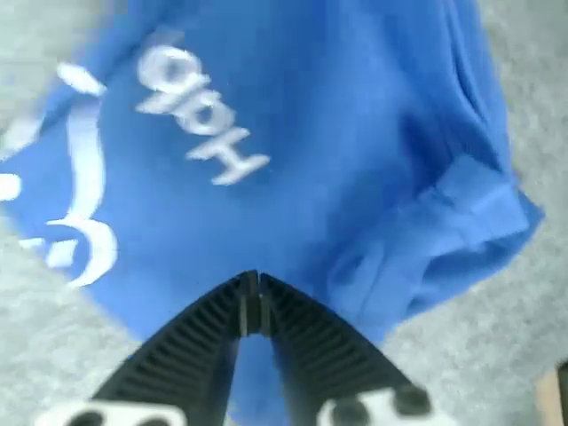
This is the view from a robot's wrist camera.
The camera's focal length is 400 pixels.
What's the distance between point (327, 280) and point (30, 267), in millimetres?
132
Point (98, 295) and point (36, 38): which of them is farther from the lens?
point (98, 295)
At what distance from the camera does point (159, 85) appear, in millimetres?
152
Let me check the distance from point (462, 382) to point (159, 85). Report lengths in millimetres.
199
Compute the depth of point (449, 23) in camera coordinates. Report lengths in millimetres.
141
